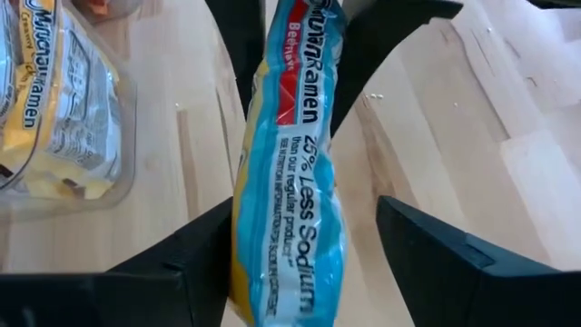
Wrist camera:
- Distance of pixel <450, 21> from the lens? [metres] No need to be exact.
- 0.27 metres
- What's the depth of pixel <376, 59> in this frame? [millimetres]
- 111 millimetres
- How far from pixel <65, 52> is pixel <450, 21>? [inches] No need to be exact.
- 13 inches
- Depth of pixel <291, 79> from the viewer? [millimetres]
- 89 millimetres
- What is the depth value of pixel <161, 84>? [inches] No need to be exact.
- 12 inches
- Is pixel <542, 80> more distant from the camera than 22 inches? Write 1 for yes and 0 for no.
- 0
